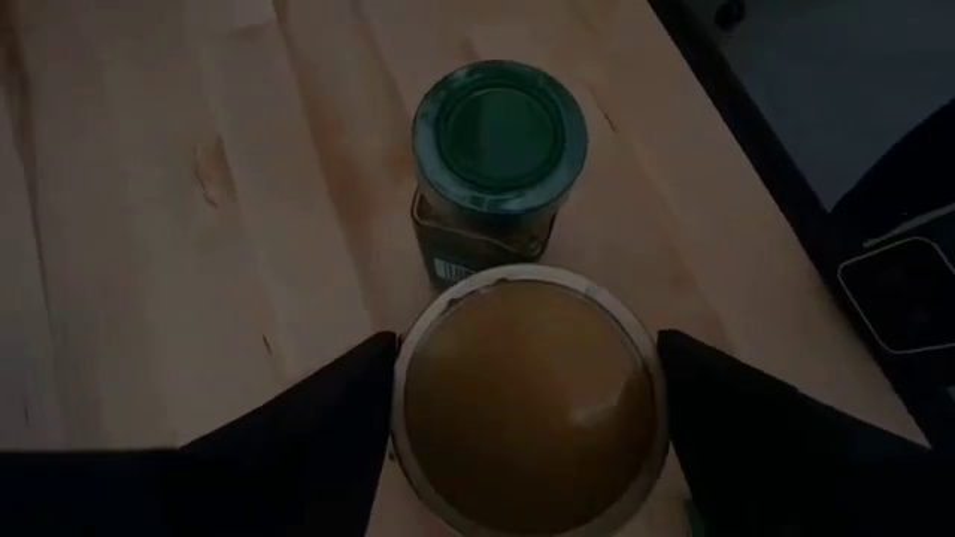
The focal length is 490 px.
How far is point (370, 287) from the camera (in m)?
0.223
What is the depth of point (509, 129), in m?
0.126
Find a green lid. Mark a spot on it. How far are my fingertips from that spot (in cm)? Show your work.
Where the fingertips would meet: at (525, 357), depth ≈ 11.0 cm
Green lid: at (499, 118), depth ≈ 12.7 cm
Ahead = object depth - fingertip depth = 12.7 - 11.0 = 1.7 cm
Right of the fingertips ≈ -0.5 cm
Down from the fingertips ≈ -6.0 cm
Total distance = sqrt(ahead^2 + right^2 + down^2) = sqrt(1.7^2 + (-0.5)^2 + (-6.0)^2) = 6.3 cm
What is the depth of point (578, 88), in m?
0.255
